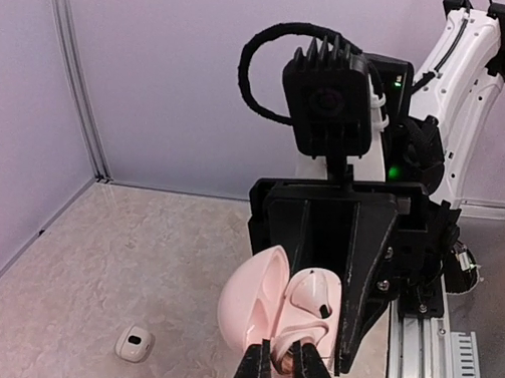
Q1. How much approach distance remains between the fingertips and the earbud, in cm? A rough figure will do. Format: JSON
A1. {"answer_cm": 3}

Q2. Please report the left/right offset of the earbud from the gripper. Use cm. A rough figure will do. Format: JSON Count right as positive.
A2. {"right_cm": 1}

